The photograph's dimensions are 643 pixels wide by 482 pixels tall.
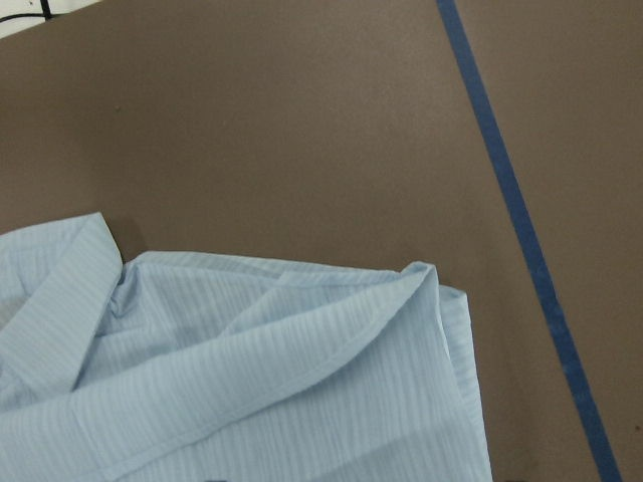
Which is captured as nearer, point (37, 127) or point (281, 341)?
point (281, 341)

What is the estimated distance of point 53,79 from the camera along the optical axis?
30.9 cm

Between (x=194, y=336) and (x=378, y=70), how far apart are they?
7.63 inches

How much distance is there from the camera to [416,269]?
0.857ft

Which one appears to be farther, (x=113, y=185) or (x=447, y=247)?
(x=113, y=185)

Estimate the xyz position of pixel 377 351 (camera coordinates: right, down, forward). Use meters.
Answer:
(0.030, 0.062, 0.258)

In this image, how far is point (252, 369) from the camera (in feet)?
0.874

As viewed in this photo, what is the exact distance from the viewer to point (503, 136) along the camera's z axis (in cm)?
26.7

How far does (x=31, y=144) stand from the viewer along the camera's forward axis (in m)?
0.305

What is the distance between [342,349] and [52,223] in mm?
197

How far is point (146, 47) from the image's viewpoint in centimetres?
30.4

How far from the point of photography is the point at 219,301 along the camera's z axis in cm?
27.5

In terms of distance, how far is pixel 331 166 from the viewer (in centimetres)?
27.8

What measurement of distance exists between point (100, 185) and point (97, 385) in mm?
123

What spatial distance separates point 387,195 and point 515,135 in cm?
8.1

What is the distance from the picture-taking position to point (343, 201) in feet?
0.902

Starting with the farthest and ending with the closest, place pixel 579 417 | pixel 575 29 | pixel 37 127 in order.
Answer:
pixel 37 127 > pixel 575 29 > pixel 579 417

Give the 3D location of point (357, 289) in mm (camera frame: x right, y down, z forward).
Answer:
(20, 29, 265)

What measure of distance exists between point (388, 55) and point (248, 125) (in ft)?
0.312

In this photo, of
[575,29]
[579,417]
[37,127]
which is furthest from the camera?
[37,127]

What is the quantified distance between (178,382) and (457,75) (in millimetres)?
244

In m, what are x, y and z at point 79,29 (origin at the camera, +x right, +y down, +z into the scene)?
(-0.163, -0.141, 0.311)
